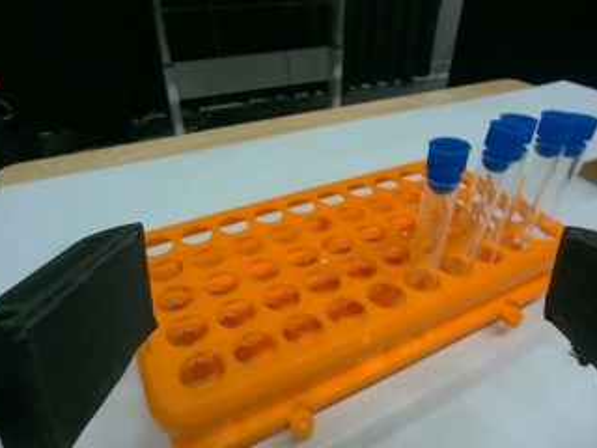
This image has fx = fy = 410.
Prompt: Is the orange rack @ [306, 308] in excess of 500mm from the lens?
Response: no

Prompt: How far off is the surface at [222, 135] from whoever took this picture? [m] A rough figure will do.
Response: 0.52m

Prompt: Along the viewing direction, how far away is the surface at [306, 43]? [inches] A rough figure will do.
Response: 83in

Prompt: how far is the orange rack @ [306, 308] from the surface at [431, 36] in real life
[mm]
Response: 2716mm

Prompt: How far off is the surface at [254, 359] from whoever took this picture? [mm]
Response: 180mm

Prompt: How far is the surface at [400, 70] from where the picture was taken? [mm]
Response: 2530mm

